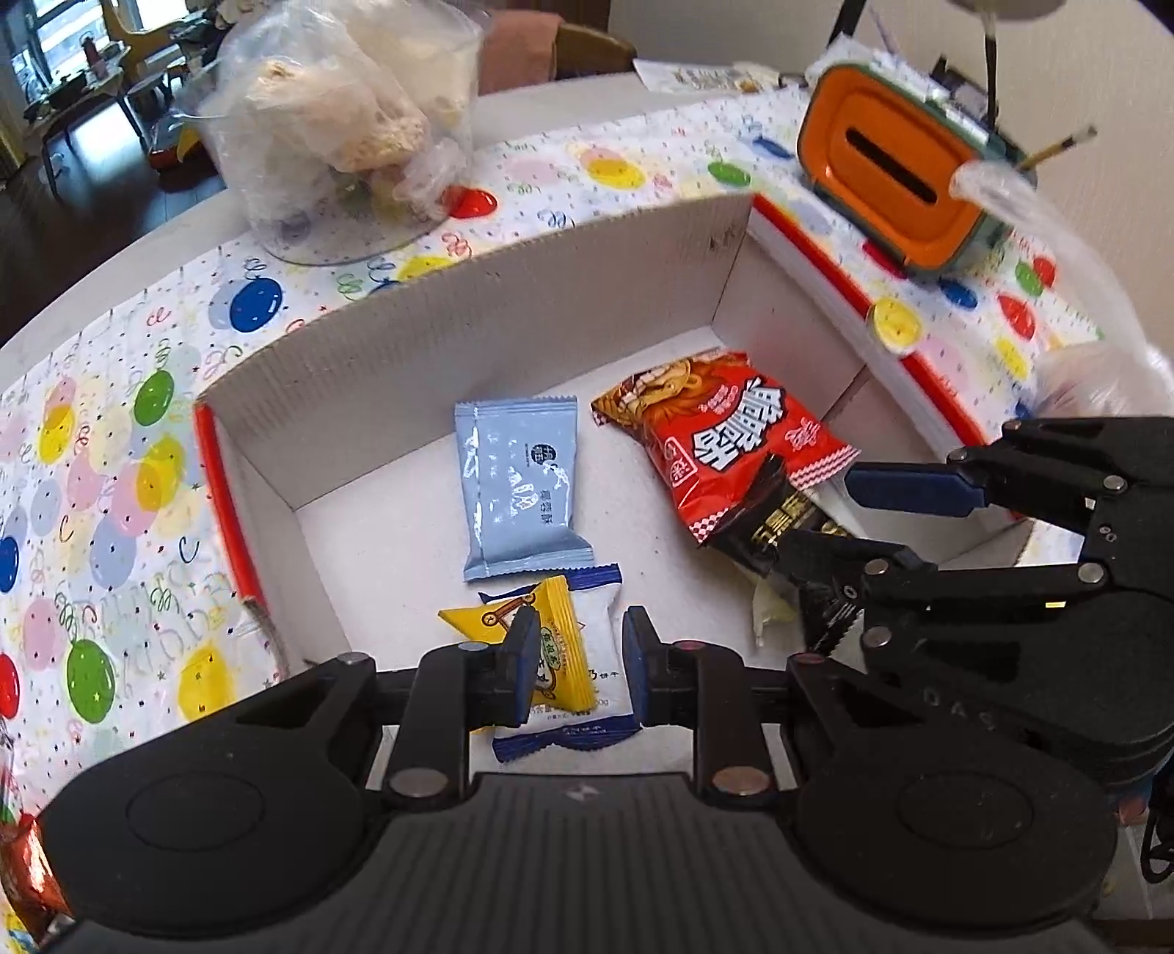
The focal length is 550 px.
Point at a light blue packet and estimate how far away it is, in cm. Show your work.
Position in the image: (518, 485)
Endpoints: (511, 399), (529, 571)
Size in the image = √((529 - 511)² + (571 - 399)²) = 173 px
Actual size ≈ 8.5 cm
Distance from the camera = focal length · actual size / size in the image = 550 · 8.5 / 173 = 27.0 cm
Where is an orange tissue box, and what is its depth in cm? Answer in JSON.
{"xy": [903, 184], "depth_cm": 34.7}
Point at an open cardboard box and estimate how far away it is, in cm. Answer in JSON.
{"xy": [514, 294], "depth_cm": 23.4}
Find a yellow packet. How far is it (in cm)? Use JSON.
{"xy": [558, 639], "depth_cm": 22.4}
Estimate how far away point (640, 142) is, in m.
0.443
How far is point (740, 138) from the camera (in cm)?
47.1
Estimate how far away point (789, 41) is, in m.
0.596
